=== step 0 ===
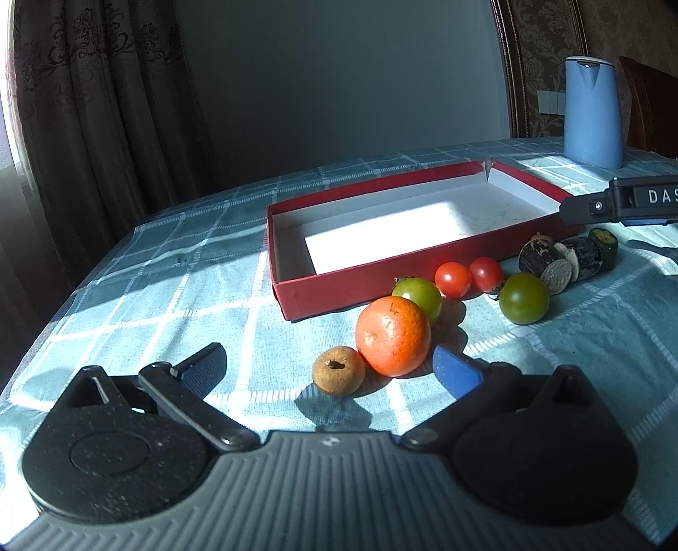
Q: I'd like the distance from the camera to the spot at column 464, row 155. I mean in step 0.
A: about 580 millimetres
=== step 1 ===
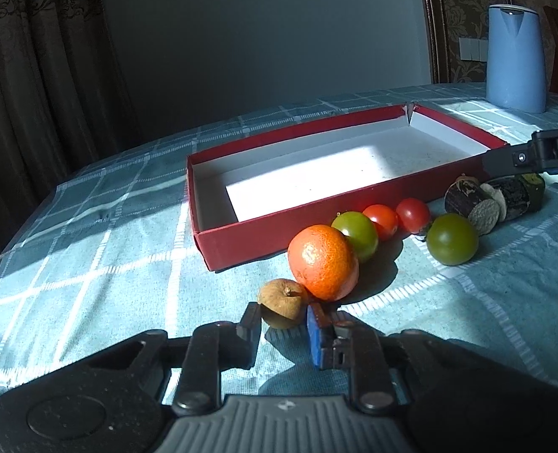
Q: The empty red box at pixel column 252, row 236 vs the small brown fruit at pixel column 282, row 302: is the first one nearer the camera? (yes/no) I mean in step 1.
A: no
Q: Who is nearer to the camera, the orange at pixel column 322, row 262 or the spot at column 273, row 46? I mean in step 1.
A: the orange at pixel column 322, row 262
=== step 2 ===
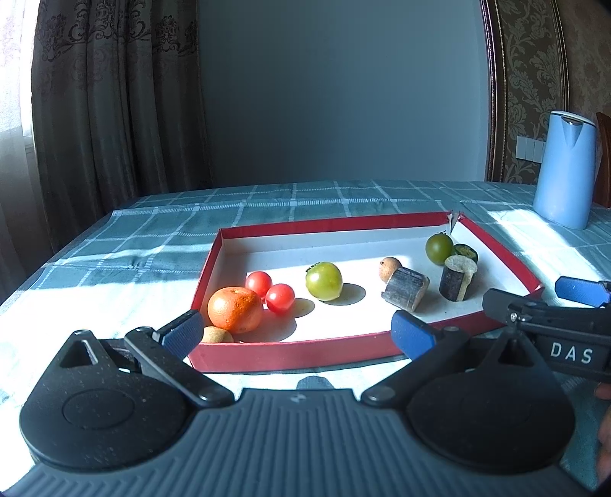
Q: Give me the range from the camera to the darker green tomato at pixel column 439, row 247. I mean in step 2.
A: about 288 millimetres
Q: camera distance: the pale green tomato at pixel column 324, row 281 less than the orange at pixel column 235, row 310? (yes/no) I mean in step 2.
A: no
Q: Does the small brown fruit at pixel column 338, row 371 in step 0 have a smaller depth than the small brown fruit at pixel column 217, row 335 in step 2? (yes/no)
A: yes
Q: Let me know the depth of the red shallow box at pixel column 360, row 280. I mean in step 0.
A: about 221 millimetres
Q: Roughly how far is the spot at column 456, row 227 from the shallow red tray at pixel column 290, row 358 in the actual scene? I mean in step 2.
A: about 301 millimetres
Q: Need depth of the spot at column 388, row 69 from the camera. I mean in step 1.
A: about 1049 millimetres
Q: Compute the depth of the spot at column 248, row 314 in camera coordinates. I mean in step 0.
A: about 250 millimetres
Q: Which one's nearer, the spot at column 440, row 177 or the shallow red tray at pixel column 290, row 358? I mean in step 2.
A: the shallow red tray at pixel column 290, row 358
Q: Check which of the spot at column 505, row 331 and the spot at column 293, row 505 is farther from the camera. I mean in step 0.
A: the spot at column 505, row 331
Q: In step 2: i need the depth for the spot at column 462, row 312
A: about 227 millimetres
